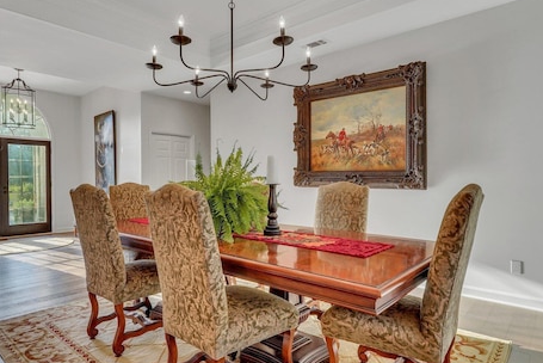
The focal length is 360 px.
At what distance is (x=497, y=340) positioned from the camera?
2.49m

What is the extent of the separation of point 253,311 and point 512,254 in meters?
2.62

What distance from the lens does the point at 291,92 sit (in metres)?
4.60

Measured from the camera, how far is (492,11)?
128 inches

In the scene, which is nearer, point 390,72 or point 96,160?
point 390,72

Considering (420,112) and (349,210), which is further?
(420,112)

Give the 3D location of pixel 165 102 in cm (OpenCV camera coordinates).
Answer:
(-190, -141, 637)

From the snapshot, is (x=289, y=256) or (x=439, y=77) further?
(x=439, y=77)

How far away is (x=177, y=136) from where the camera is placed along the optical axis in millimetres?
6624

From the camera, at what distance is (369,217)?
3939 mm

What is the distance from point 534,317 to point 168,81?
5035 millimetres

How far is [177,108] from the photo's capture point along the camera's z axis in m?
6.57

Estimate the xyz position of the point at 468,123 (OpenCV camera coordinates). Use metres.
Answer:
(1.78, -0.52, 3.35)

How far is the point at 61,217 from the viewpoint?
7.31 meters

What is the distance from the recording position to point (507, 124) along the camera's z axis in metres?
3.17

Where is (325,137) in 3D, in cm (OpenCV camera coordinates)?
(62, -50, 424)

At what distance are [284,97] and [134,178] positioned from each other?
3018 mm

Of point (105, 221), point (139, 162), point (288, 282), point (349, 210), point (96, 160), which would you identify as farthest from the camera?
point (96, 160)

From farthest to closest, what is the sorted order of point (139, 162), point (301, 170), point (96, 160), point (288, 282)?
point (96, 160) → point (139, 162) → point (301, 170) → point (288, 282)

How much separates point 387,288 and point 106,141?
6456mm

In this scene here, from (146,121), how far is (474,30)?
480cm

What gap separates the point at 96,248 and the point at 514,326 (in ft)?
10.0

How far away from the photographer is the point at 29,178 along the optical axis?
6.99 m
